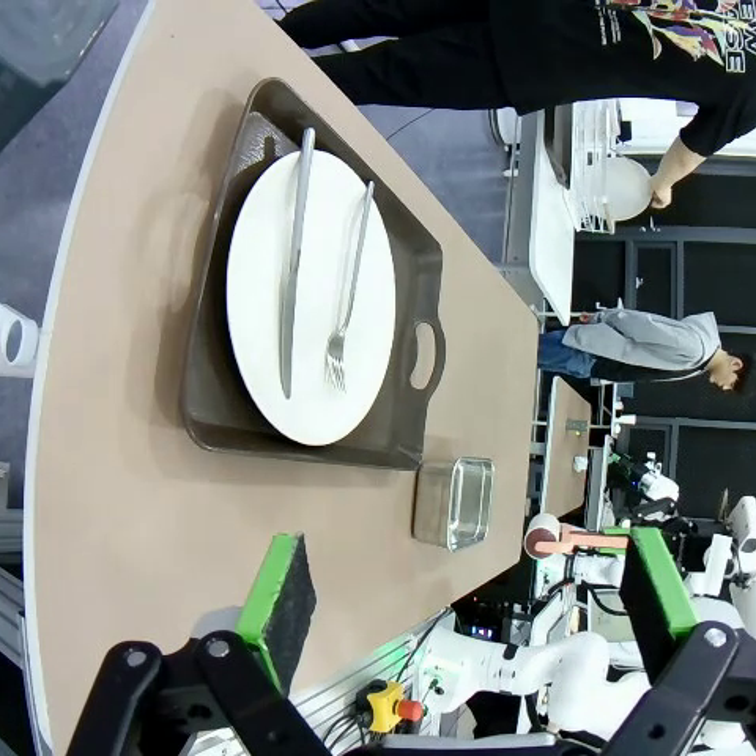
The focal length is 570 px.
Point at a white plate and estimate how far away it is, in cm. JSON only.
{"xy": [320, 416], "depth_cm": 49.4}
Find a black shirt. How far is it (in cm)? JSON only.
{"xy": [711, 55], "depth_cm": 99.5}
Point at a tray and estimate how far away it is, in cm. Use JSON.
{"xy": [221, 418], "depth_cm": 39.9}
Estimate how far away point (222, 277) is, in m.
0.39
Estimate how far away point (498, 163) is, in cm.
328.4
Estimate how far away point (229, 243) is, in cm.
39.4
